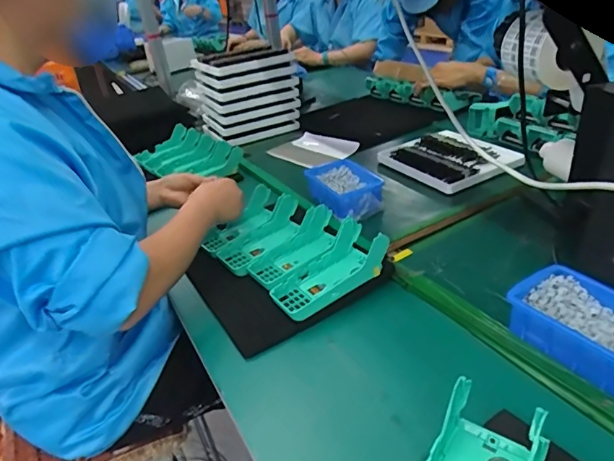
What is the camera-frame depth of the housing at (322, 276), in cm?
65.3
